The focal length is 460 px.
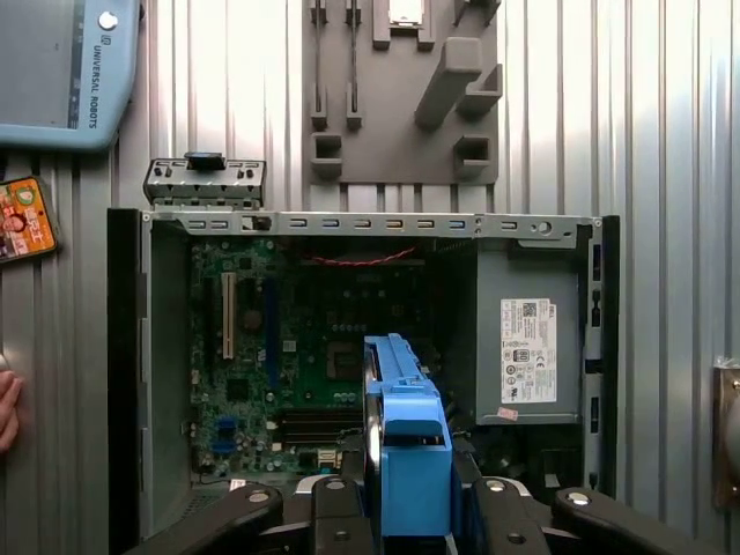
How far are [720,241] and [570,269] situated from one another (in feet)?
1.004

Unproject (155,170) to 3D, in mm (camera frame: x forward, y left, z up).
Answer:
(347, 164, 86)

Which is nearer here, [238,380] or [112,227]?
[112,227]

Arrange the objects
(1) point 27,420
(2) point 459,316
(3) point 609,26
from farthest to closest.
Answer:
(3) point 609,26 > (1) point 27,420 > (2) point 459,316

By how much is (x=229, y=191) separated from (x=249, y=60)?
0.696 ft

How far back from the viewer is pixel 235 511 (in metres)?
0.097

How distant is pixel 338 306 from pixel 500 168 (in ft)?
0.761

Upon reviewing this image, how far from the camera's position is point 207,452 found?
0.464 metres

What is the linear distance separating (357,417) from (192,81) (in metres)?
0.393

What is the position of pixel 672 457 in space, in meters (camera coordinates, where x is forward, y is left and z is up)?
(0.515, -0.344, -0.198)

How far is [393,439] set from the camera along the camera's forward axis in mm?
138

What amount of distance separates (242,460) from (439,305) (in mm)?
257

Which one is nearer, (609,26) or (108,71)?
(108,71)

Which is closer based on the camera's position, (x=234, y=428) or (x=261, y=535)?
(x=261, y=535)

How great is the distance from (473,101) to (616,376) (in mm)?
296

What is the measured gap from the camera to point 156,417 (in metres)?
0.337

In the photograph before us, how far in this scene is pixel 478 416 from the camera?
0.338m

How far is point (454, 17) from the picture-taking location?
0.485 meters

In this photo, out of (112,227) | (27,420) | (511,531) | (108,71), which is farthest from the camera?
(27,420)

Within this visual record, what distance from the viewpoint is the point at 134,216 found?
0.308 metres

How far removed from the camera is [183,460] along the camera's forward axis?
45.3 cm

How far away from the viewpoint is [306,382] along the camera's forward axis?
18.53 inches

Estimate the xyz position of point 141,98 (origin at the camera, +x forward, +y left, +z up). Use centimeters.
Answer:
(47.7, 24.1, 19.4)
